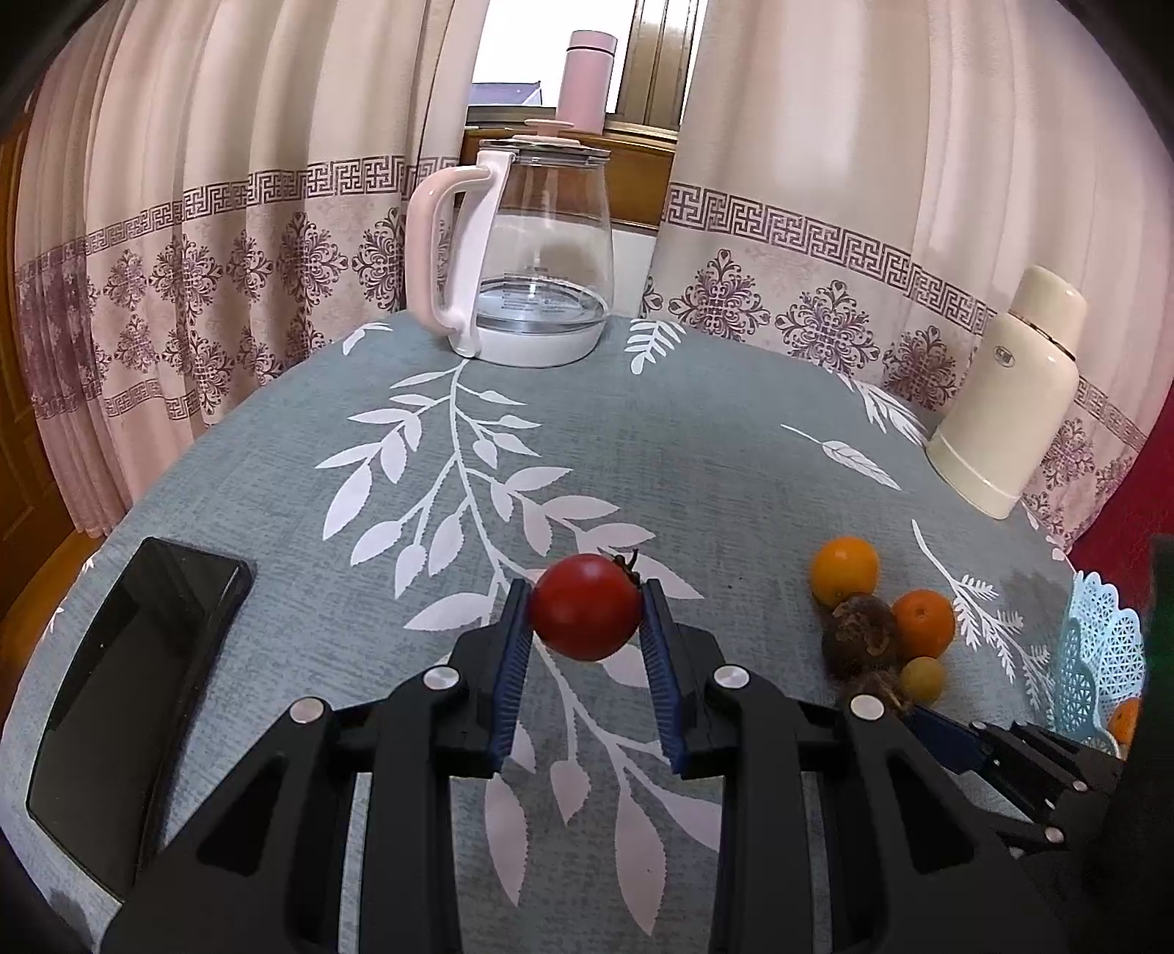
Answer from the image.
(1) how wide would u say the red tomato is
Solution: 0.029 meters
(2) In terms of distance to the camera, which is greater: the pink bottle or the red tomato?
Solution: The pink bottle
